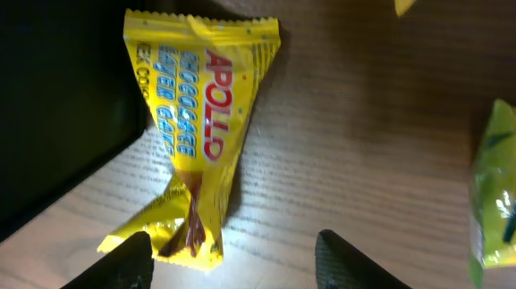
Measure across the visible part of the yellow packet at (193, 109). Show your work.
Actual size ≈ 8.8 cm
Edge pixels: (175, 263), (204, 18)
Size in pixels = √((204 − 175)² + (263 − 18)²) = 247 px
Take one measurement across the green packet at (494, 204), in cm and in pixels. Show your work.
Actual size ≈ 5.3 cm
Edge pixels: (494, 104), (494, 267)
Size in pixels = 267 − 104 = 163 px
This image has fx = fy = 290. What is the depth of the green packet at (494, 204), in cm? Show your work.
Depth = focal length × actual size / size in pixels = 290 × 5.3 / 163 = 9.4 cm
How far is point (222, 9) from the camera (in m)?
0.108
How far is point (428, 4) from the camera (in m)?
0.094
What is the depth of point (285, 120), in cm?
11.9
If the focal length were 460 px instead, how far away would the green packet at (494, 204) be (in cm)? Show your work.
Depth = focal length × actual size / size in pixels = 460 × 5.3 / 163 = 15.0 cm
